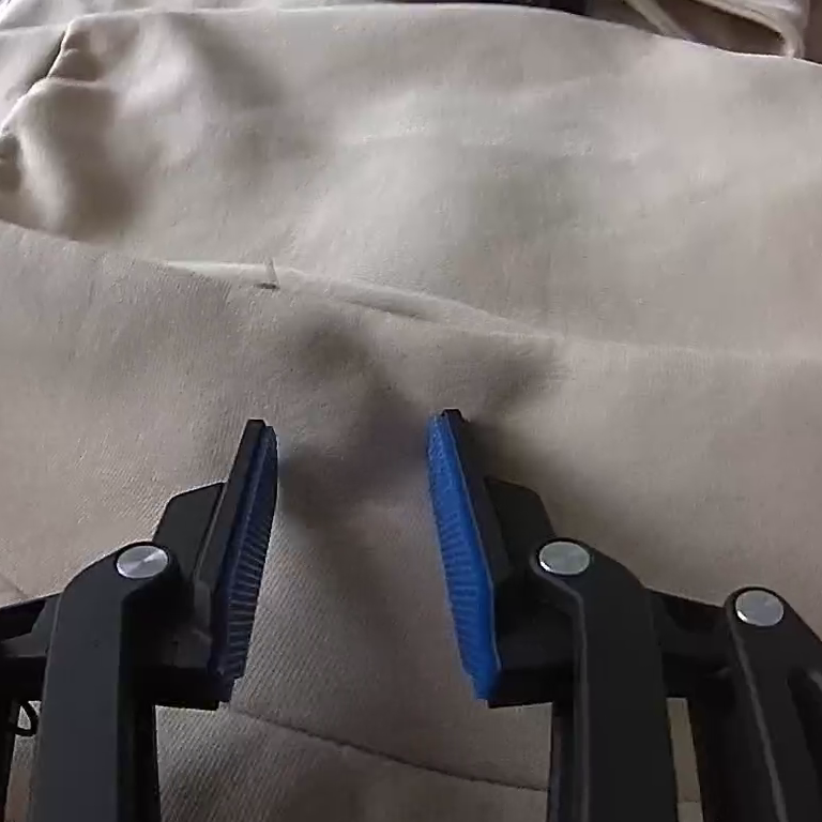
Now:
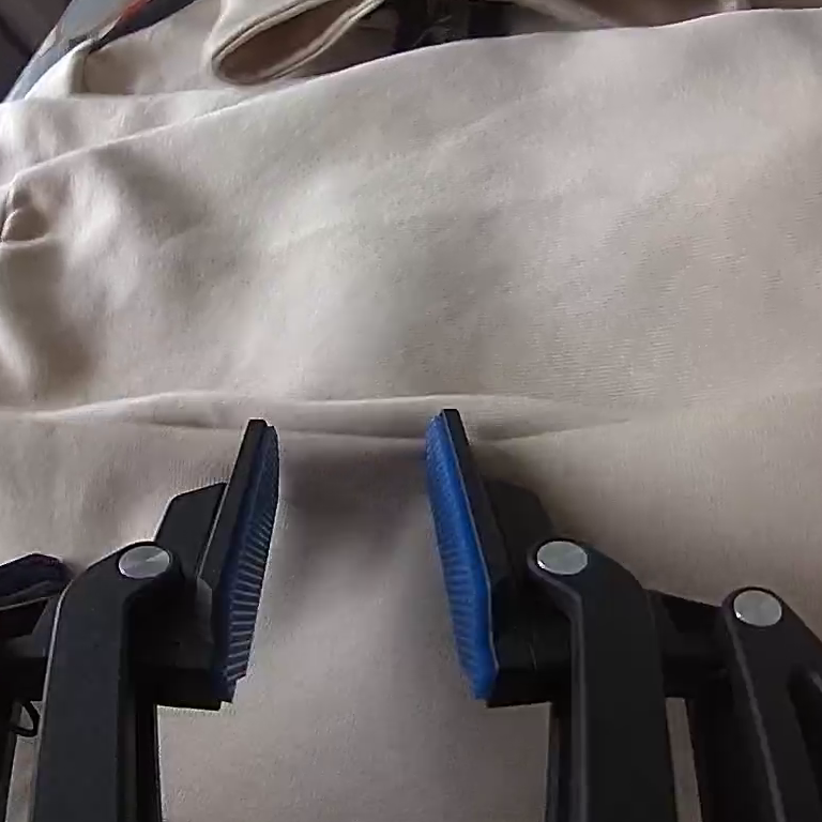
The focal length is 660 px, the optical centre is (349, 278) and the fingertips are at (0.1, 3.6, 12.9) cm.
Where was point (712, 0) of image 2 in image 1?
[777, 43]
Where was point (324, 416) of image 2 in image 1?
[390, 301]
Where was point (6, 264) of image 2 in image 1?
[53, 99]
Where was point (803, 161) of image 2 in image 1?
out of view
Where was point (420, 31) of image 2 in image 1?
out of view
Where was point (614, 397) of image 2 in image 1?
[659, 333]
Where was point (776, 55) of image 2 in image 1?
out of view
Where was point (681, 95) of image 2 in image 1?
[742, 111]
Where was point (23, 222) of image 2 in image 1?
[75, 62]
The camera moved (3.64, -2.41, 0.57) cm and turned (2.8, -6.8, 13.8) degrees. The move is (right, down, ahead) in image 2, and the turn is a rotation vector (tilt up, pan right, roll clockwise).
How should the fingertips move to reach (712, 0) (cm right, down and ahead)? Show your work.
Match in image 1: (777, 43)
Lens distortion: too large to triangulate
Estimated depth ≈ 16.3 cm
Right of the camera ≈ 10.9 cm
Down from the camera ≈ -8.3 cm
Offset = (right, down, depth) − fingertips = (10.9, -8.3, 16.3) − (0.1, 3.6, 12.9) = (10.8, -11.9, 3.4) cm
Between the fingers? no
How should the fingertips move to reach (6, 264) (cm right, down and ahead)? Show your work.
Match in image 1: (53, 99)
Lens distortion: large, but it has little effect on this depth
Without the rotation = (53, 99) rotated by (-2.8, 6.8, -13.8) degrees = (116, 203)
Shift in x = 116 − 6 = 110 px
Pixels from centre = 116 − 349 = -233 px
Depth = (focal length × move right − pixels from centre × move ahead) ÷ shift = (660 × 3.64 − (-233) × 0.57) ÷ 110 = (2402.4 − (-132.81)) ÷ 110 = 2535.21 ÷ 110 = 23.0 cm
Right of the camera ≈ -13.2 cm
Down from the camera ≈ -0.5 cm
Offset = (right, down, depth) − fingertips = (-13.2, -0.5, 23.0) − (0.1, 3.6, 12.9) = (-13.3, -4.1, 10.1) cm
Between the fingers? no
